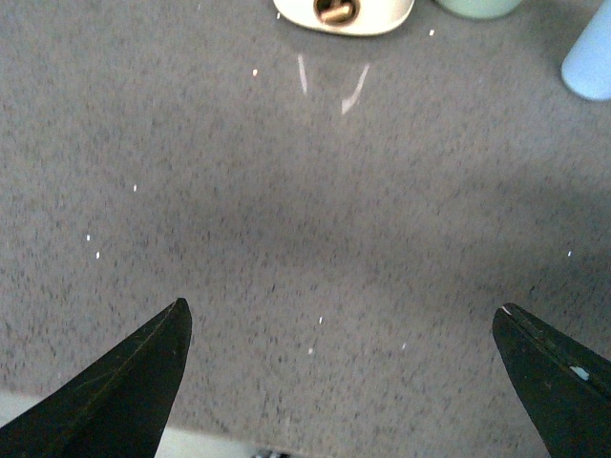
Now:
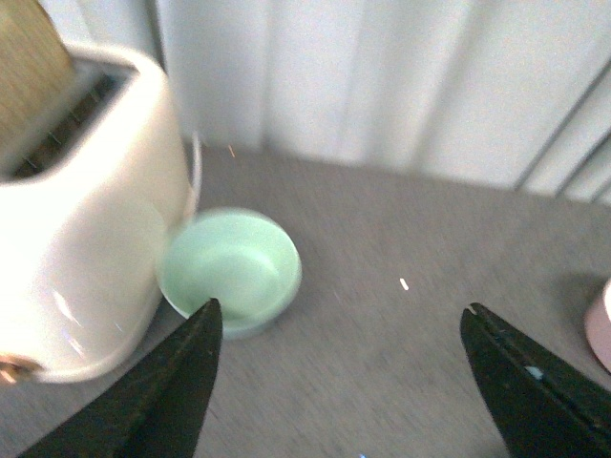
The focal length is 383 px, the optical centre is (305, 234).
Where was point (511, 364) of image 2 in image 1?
on the gripper
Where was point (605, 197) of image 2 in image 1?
out of view
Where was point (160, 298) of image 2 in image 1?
out of view
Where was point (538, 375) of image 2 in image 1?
on the gripper
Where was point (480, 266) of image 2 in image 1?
out of view
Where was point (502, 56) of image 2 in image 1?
out of view
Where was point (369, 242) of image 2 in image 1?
out of view
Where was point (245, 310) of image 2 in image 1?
out of view
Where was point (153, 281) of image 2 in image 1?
out of view
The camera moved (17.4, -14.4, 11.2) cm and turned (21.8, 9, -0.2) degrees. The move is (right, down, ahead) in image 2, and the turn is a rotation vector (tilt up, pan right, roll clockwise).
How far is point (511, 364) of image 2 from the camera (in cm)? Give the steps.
In image 1: it moves with the camera, so can't triangulate
Depth by eye ≈ 8.0 cm
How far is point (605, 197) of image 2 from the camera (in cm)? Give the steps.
In image 1: out of view, so can't triangulate
Depth by eye ≈ 52.8 cm
